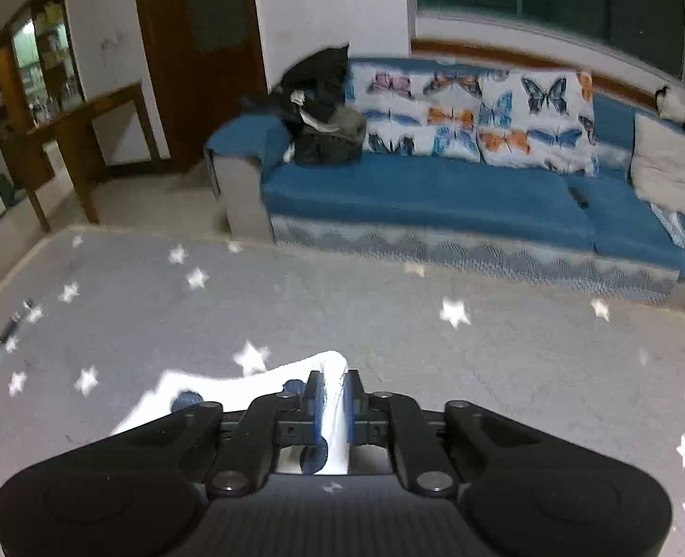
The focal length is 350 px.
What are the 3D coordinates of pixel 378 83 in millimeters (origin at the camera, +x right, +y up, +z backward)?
(166, 882, -1399)

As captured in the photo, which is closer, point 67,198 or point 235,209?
point 235,209

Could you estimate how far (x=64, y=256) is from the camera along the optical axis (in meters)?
0.354

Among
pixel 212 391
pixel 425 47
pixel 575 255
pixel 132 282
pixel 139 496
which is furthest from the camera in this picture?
pixel 425 47

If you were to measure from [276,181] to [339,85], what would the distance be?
2.179 feet

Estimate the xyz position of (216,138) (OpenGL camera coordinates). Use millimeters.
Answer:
(-440, 499, -1107)

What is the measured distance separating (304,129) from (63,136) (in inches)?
60.46

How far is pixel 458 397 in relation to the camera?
196 mm

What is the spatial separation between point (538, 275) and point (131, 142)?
2.797m

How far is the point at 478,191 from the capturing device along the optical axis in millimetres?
1091

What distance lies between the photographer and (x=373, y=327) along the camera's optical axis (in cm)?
24.3

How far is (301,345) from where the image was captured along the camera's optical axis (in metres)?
0.235

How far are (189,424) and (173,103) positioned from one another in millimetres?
2561

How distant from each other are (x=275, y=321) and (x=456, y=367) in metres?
0.132

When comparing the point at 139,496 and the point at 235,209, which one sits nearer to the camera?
the point at 139,496

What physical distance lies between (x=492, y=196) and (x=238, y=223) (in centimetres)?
92.4

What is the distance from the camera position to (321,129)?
47.65 inches

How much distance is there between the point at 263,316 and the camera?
10.10 inches

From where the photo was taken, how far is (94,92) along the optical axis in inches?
76.73

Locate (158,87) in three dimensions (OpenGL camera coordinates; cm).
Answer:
(-123.6, 132.4, -187.8)

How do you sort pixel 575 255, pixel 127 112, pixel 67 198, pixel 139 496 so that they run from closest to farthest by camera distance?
pixel 139 496
pixel 575 255
pixel 127 112
pixel 67 198

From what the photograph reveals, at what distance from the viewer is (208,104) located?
6.713 feet

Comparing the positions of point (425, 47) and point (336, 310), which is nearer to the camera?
point (336, 310)
